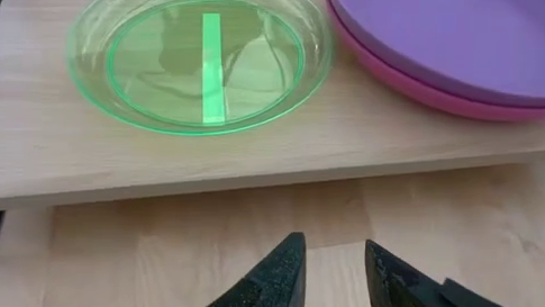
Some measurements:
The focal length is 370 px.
The gap between the jaw tips and the purple plate at pixel 516,42 is about 23.0 cm.
The gap between the jaw tips and the small lime-green plate at pixel 199,55 is about 17.2 cm.
